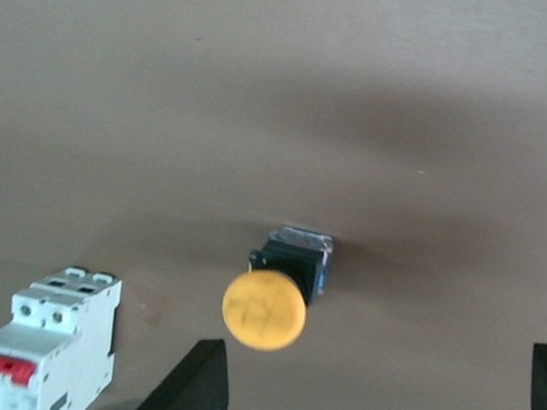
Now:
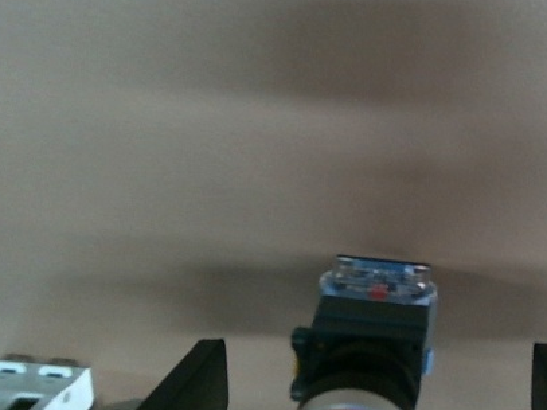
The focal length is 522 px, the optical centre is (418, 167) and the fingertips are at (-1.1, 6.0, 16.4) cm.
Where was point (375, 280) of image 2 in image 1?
[300, 238]
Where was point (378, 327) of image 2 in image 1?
[295, 256]
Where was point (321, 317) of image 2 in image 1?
[266, 248]
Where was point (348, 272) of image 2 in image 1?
[286, 233]
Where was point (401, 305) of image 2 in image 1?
[310, 249]
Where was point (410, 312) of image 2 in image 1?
[314, 252]
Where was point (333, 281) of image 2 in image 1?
[277, 235]
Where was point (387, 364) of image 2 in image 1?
[296, 270]
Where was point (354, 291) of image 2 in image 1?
[287, 240]
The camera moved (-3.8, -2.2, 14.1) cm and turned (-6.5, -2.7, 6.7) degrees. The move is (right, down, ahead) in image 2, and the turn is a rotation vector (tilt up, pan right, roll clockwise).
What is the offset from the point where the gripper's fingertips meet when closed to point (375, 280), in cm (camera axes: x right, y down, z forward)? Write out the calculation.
In image 1: (300, 238)
Lens distortion: small
Without the rotation = (300, 238) rotated by (6.5, 2.7, -6.7) degrees = (332, 190)
Shift in y = 190 − 280 = -90 px
Pixels from centre = 190 − 167 = 23 px
Depth = (focal length × move down − pixels from centre × move ahead) ÷ shift = (522 × (-2.2) − 23 × 14.1) ÷ (-90) = (-1148.4 − 324.3) ÷ (-90) = -1472.7 ÷ (-90) = 16.4 cm
Right of the camera = (x − centre x) × depth ÷ focal length = (375 − 418) × 16.4 ÷ 522 = -1.4 cm
Down from the camera = (y − centre y) × depth ÷ focal length = (280 − 167) × 16.4 ÷ 522 = 3.6 cm
From the fingertips = (right, down, depth) − fingertips = (-1.4, 3.6, 16.4) − (-1.1, 6.0, 16.4) = (-0.3, -2.4, 0.0) cm
Between the fingers? no
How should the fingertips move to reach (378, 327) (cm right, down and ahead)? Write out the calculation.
In image 1: (295, 256)
Lens distortion: small
Without the rotation = (295, 256) rotated by (6.5, 2.7, -6.7) degrees = (330, 207)
Shift in y = 207 − 327 = -120 px
Pixels from centre = 207 − 167 = 40 px
Depth = (focal length × move down − pixels from centre × move ahead) ÷ shift = (522 × (-2.2) − 40 × 14.1) ÷ (-120) = (-1148.4 − 564) ÷ (-120) = -1712.4 ÷ (-120) = 14.3 cm
Right of the camera = (x − centre x) × depth ÷ focal length = (378 − 418) × 14.3 ÷ 522 = -1.1 cm
Down from the camera = (y − centre y) × depth ÷ focal length = (327 − 167) × 14.3 ÷ 522 = 4.4 cm
From the fingertips = (right, down, depth) − fingertips = (-1.1, 4.4, 14.3) − (-1.1, 6.0, 16.4) = (0.0, -1.6, -2.1) cm
Between the fingers? no
